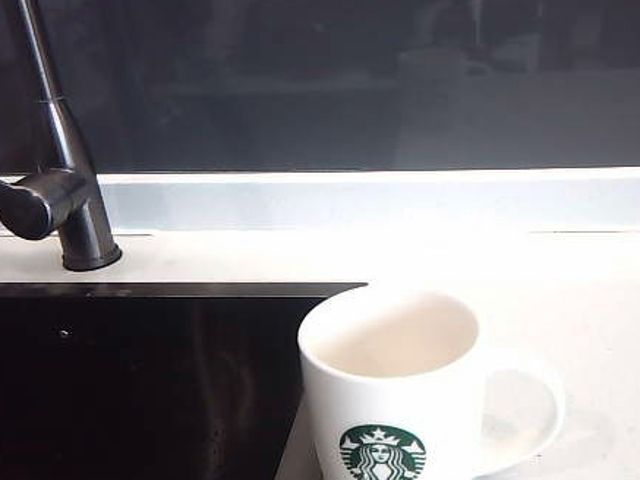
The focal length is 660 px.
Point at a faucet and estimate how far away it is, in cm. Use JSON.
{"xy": [54, 198], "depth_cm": 51.4}
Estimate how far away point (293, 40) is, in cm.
57.6
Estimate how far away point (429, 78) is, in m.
0.58
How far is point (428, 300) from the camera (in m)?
0.33
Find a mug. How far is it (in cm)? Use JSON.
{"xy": [399, 362], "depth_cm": 34.9}
